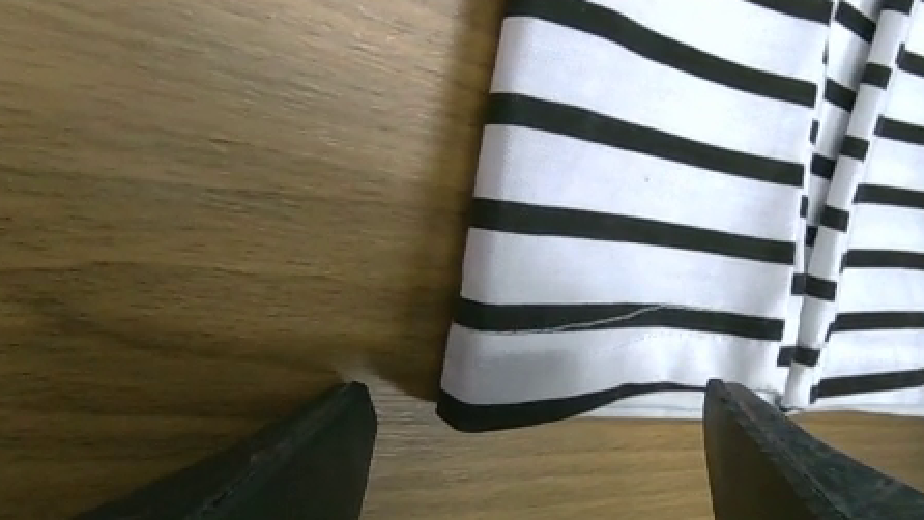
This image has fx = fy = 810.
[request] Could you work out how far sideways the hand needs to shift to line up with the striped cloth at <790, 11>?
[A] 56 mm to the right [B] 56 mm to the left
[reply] [A]
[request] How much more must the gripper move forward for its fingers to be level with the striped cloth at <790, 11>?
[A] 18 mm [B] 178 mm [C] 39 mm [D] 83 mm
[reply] [D]
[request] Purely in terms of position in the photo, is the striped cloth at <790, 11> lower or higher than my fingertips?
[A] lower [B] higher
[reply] [B]
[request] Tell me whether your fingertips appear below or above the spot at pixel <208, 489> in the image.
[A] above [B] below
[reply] [A]
